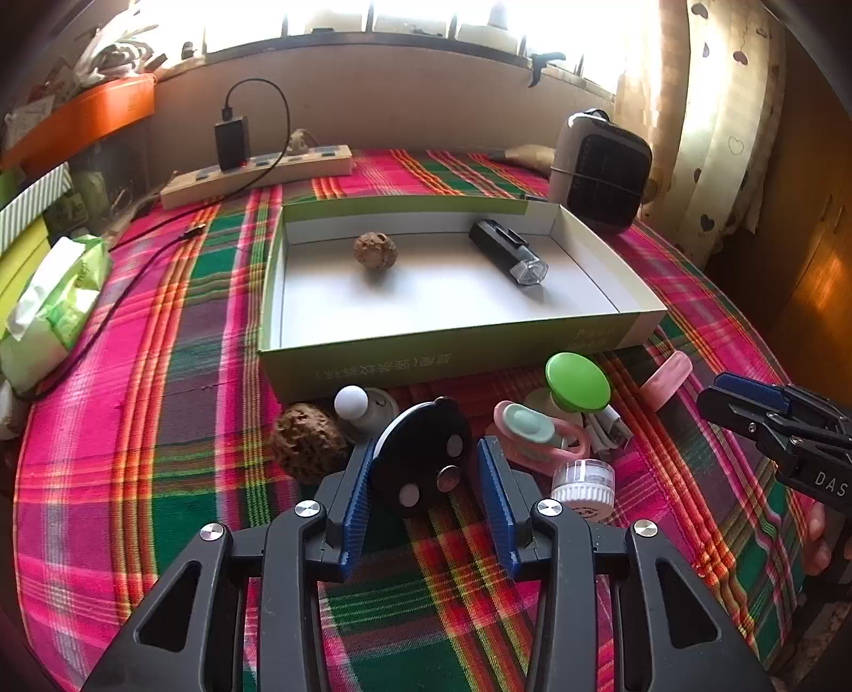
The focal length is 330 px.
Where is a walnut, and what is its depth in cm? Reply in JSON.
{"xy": [375, 249], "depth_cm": 19.0}
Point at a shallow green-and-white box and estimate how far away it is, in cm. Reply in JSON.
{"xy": [453, 340], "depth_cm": 13.6}
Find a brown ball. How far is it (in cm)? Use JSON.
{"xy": [309, 442], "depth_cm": 10.5}
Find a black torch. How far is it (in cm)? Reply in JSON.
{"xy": [506, 249], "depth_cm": 21.6}
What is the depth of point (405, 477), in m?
0.11
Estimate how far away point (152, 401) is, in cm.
12.8
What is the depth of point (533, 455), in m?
0.12
